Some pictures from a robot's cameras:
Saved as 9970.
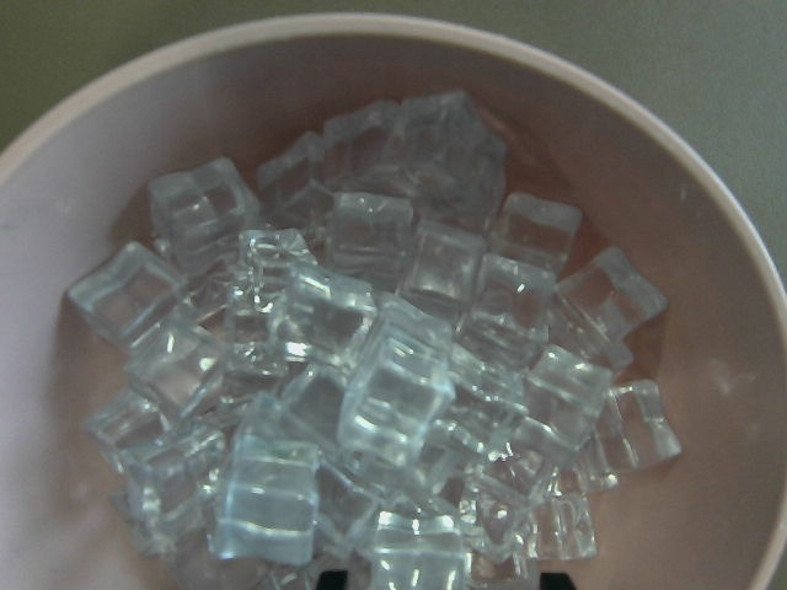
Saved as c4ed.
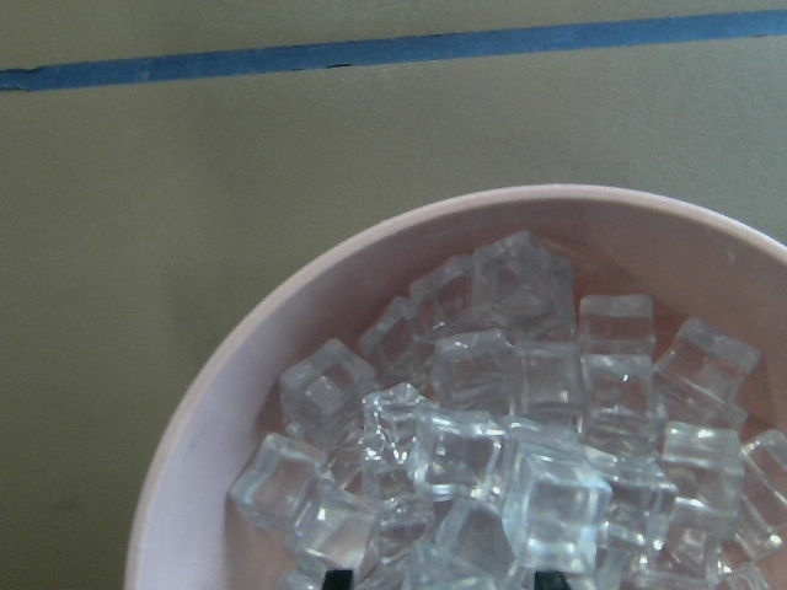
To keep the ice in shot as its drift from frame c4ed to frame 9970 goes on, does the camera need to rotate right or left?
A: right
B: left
B: left
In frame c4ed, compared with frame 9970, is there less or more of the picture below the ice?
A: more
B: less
B: less
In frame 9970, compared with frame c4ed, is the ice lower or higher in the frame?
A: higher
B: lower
A: higher
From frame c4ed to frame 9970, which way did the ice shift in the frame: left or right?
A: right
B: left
B: left
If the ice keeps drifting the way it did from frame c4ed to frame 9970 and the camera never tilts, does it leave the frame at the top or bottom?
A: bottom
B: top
B: top
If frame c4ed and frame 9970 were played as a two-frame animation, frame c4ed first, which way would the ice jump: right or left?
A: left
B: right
A: left
